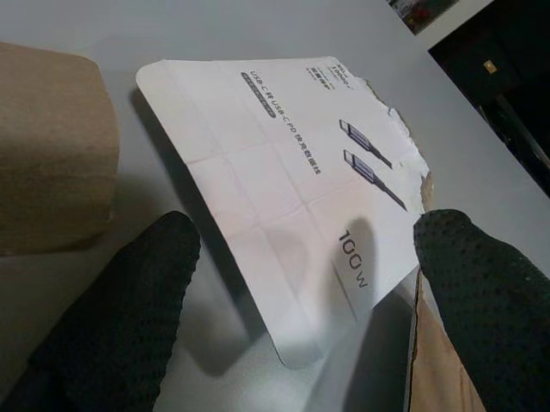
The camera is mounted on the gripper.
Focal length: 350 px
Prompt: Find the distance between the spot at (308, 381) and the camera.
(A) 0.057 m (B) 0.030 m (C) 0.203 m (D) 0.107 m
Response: (D) 0.107 m

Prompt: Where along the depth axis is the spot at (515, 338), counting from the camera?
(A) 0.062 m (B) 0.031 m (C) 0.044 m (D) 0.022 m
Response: (A) 0.062 m

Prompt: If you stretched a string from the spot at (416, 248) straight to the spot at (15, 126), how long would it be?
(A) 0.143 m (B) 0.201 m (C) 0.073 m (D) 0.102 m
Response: (D) 0.102 m

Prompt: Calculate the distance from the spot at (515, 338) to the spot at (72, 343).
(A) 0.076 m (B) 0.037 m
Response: (A) 0.076 m

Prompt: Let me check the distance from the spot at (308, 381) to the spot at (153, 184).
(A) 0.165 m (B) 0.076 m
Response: (B) 0.076 m

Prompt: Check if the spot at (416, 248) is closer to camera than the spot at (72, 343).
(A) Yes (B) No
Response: (B) No

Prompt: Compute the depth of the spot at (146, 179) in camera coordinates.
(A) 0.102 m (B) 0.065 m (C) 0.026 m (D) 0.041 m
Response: (A) 0.102 m

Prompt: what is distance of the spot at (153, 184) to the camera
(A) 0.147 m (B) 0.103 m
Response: (B) 0.103 m

